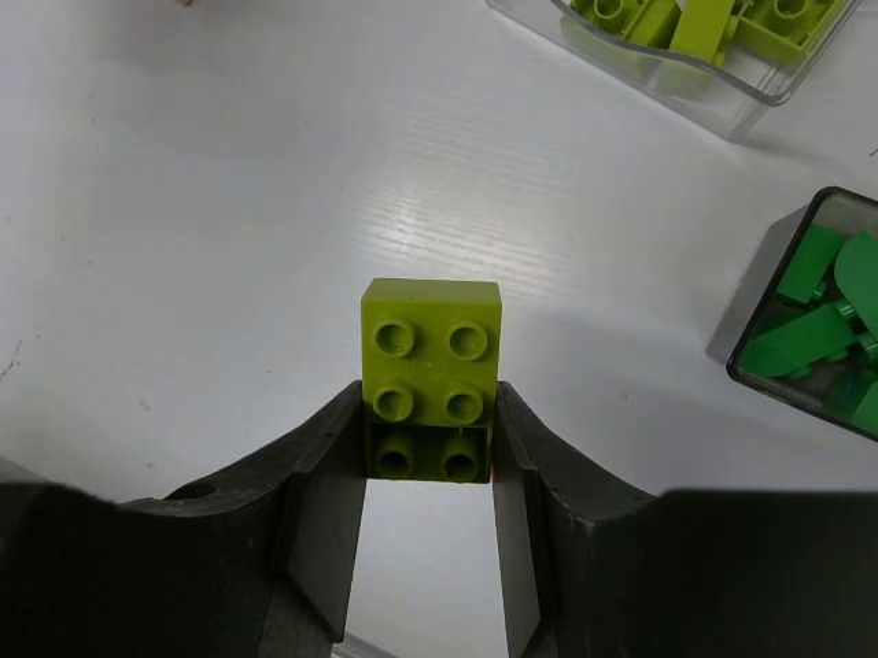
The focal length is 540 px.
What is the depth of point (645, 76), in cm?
26.3
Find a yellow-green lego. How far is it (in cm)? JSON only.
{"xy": [431, 332], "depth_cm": 12.2}
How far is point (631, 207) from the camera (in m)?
0.275
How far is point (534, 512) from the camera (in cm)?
7.1
